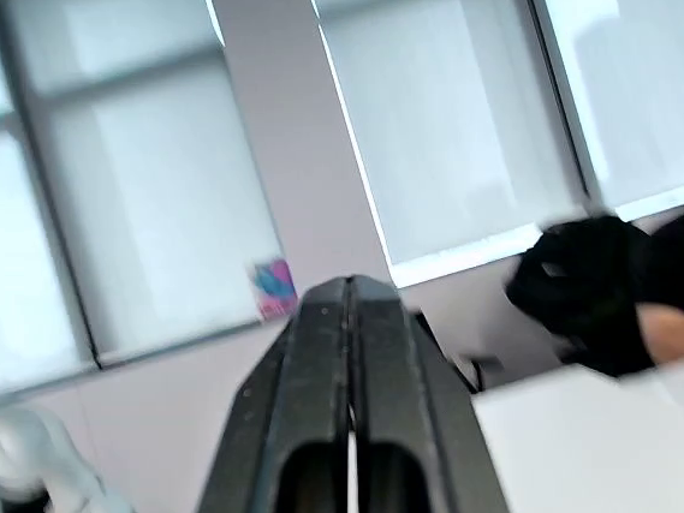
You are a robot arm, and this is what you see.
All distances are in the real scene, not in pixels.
What is the direct line distance between pixel column 64, row 471 and pixel column 59, row 501?
Answer:
0.023 m
Give me the direct distance from pixel column 16, row 454 to pixel column 42, row 465.
Answer:
0.022 m
Checking: how far is pixel column 43, row 469 from my camera right now?
Answer:
0.285 m
From this vantage point, how far off is pixel column 16, row 454?
Answer:
0.273 m
How far is pixel column 4, row 494 from pixel column 43, row 469?
Answer:
0.028 m
Depth to pixel column 42, row 465, please.
Answer:
0.284 m
